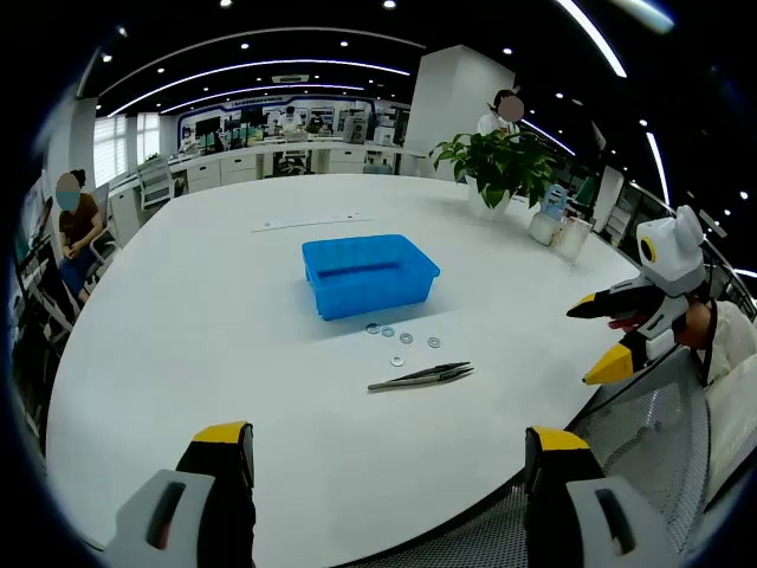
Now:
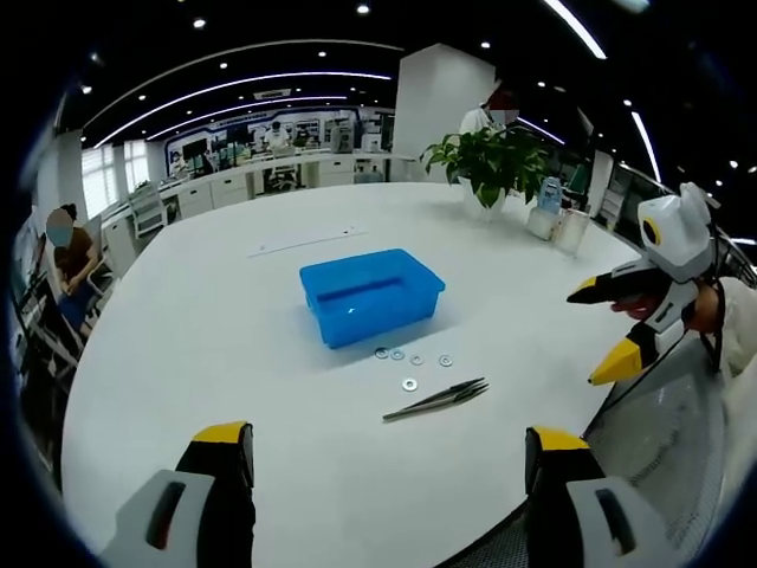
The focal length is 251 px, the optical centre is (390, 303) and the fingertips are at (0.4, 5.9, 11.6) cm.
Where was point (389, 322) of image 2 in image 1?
[383, 302]
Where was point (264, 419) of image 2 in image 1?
[255, 388]
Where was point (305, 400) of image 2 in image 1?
[295, 369]
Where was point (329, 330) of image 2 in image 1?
[325, 304]
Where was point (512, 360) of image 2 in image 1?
[502, 349]
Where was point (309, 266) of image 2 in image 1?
[311, 242]
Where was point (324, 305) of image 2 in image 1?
[323, 281]
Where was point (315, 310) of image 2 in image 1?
[313, 284]
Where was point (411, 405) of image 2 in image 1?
[396, 379]
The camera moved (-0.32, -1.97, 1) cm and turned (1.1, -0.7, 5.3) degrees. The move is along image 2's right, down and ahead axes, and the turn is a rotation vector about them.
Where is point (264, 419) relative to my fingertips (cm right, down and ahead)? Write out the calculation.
Match in image 1: (255, 388)
Lens distortion: too large to triangulate
Estimated depth ~ 21.3 cm
Right of the camera ~ -12.9 cm
Down from the camera ~ 11.9 cm
From the fingertips = (right, down, depth) - fingertips = (-12.9, 11.9, 21.3) - (0.4, 5.9, 11.6) = (-13.3, 6.0, 9.7) cm
If I closed now, would that point be between the fingertips? no
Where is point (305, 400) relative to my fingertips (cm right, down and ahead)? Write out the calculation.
Match in image 1: (295, 369)
Lens distortion: too large to triangulate
Estimated depth ~ 23.7 cm
Right of the camera ~ -8.8 cm
Down from the camera ~ 10.1 cm
From the fingertips = (right, down, depth) - fingertips = (-8.8, 10.1, 23.7) - (0.4, 5.9, 11.6) = (-9.2, 4.2, 12.1) cm
If I closed now, would that point be between the fingertips? no
